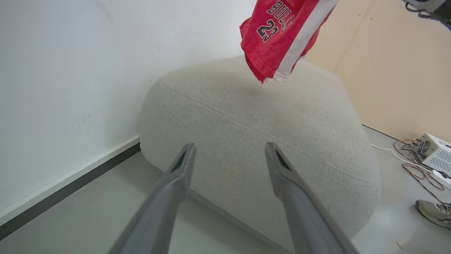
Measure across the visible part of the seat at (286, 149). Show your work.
Actual size ≈ 51.4 cm
Opposite edges: (162, 76), (377, 203)
Size in pixels = √((377 - 162)² + (203 - 76)²) = 250 px
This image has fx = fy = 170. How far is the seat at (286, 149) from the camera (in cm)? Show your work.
Depth = focal length · actual size / size in pixels = 170 · 51.4 / 250 = 35.0 cm
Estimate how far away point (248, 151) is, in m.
0.327
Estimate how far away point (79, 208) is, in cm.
42.3
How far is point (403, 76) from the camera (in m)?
1.190
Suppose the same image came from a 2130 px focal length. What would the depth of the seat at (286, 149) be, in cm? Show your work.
Depth = focal length · actual size / size in pixels = 2130 · 51.4 / 250 = 437.9 cm
